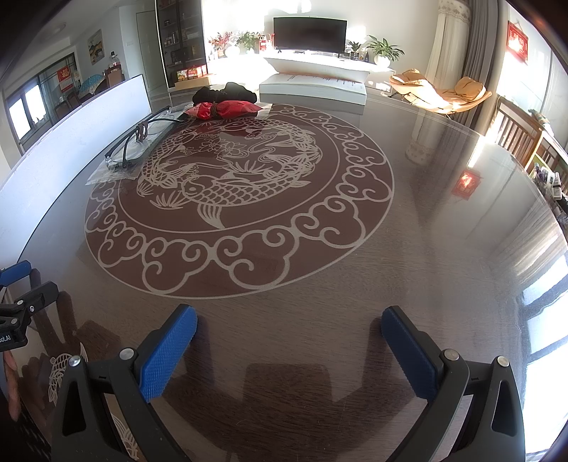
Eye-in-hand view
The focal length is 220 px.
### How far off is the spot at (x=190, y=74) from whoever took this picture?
Around 207.2 centimetres.

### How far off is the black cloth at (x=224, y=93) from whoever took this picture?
Around 28.0 centimetres.

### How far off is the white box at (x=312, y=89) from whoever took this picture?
Around 32.8 centimetres.

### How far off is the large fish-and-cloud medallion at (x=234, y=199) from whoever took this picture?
Around 16.7 centimetres.

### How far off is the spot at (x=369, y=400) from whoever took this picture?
Around 8.5 centimetres.

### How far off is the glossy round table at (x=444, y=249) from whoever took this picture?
Around 14.0 centimetres.

